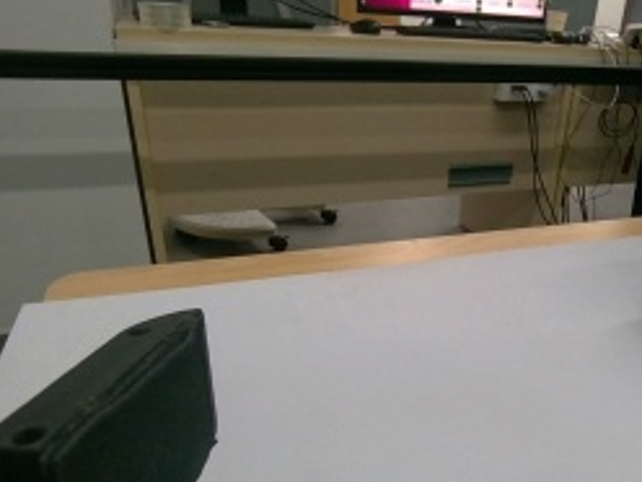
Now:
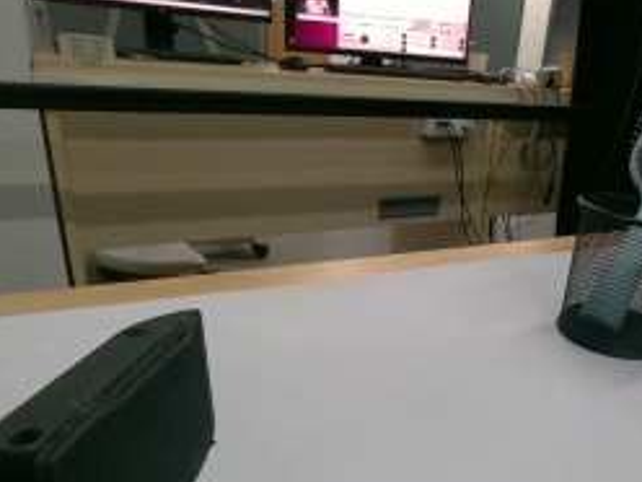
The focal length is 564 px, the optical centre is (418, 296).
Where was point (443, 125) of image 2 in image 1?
[519, 90]
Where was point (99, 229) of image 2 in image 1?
[177, 196]
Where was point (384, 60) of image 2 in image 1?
[457, 21]
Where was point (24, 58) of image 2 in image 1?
[106, 27]
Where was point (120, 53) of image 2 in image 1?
[196, 19]
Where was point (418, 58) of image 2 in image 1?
[493, 17]
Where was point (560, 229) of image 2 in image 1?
[640, 201]
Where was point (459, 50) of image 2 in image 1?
[537, 8]
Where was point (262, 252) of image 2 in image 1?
[331, 218]
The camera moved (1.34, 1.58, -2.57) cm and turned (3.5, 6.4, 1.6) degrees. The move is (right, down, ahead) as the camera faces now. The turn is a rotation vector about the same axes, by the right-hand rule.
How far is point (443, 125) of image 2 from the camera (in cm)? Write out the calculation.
Match in image 1: (519, 90)
Lens distortion: small
With the camera's turn undone = (519, 90) rotated by (-3.5, -6.4, -1.6) degrees = (449, 129)
Shift in x = 449 - 443 = 6 px, too small to triangulate
Estimated depth ≈ 163.5 cm
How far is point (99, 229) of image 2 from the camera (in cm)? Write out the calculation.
Match in image 1: (177, 196)
Lens distortion: small
With the camera's turn undone = (177, 196) rotated by (-3.5, -6.4, -1.6) degrees = (99, 235)
Shift in y = 235 - 229 = 6 px, too small to triangulate
Estimated depth ≈ 132.0 cm
